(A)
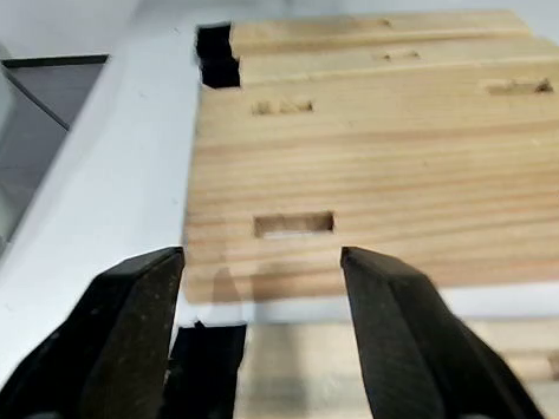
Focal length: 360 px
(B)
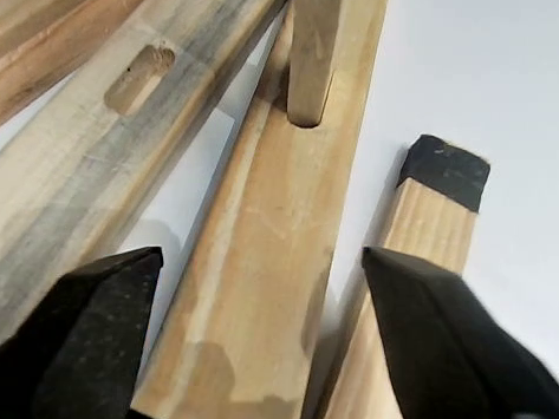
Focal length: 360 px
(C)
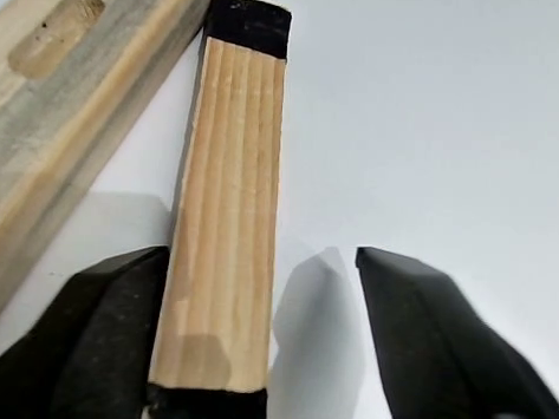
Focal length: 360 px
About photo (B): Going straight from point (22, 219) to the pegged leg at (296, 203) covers 0.08 m.
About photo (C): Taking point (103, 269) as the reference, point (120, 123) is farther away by 0.04 m.
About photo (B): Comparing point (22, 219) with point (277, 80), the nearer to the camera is point (22, 219).
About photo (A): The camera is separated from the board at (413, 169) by 0.16 m.
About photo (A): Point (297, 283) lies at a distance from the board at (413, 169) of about 0.08 m.
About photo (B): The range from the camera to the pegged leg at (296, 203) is 0.12 m.
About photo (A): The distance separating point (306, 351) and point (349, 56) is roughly 0.19 m.
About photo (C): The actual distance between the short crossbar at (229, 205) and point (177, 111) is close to 0.05 m.
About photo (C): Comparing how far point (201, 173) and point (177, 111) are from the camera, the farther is point (177, 111).
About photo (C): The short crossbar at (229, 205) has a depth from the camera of 0.10 m.
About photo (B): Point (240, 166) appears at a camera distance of 0.12 m.
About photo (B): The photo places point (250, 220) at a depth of 0.11 m.
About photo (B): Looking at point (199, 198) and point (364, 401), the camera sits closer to point (364, 401).
